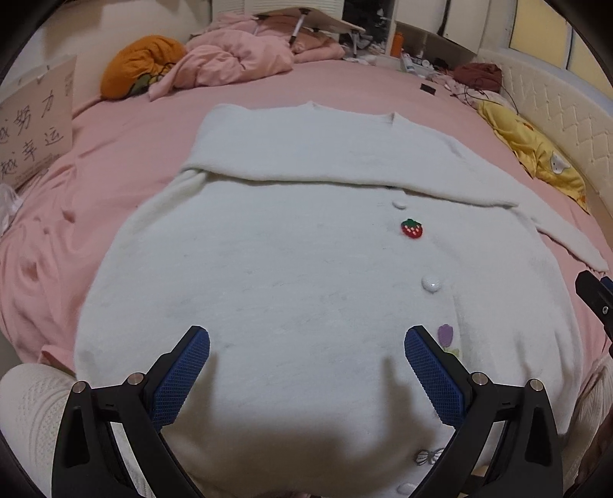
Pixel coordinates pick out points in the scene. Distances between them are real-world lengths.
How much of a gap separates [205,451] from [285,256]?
13.9 centimetres

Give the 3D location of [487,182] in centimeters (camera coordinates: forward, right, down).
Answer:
(27.9, 28.7, -12.4)

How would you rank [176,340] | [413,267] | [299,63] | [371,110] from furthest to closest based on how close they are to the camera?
[299,63] → [371,110] → [413,267] → [176,340]

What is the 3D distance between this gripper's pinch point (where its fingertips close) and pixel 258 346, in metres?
0.031

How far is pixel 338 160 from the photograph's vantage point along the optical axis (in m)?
0.246

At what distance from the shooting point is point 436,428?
101 mm

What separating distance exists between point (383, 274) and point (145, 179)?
0.881 feet

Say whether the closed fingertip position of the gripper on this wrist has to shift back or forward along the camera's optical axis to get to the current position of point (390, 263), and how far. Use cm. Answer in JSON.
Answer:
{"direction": "forward", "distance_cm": 3.4}

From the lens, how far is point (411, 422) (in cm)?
10.5

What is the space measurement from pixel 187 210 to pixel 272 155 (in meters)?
0.112

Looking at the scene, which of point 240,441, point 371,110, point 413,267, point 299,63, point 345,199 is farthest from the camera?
point 299,63

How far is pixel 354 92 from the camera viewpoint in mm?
492

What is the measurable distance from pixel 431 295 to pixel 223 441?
161 mm

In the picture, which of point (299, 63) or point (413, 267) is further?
point (299, 63)

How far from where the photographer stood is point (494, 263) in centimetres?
18.2

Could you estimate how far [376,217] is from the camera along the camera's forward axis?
0.195 metres

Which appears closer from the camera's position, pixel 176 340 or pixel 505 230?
pixel 176 340

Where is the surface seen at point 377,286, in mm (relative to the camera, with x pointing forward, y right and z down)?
(154, 48, 18)

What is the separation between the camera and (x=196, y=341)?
92 millimetres

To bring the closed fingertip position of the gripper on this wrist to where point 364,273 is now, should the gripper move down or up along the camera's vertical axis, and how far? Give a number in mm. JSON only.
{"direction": "up", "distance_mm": 26}

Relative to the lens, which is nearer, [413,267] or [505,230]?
[413,267]

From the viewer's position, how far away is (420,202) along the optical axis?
8.74 inches

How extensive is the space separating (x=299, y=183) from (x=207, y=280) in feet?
0.410

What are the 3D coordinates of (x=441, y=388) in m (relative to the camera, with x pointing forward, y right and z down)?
(0.067, 0.050, 0.047)

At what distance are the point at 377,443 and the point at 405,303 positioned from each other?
9.2cm

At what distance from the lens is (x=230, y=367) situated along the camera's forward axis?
12.2cm

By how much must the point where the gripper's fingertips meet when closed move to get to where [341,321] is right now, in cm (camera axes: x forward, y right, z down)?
(1.1, 2.2, 0.2)
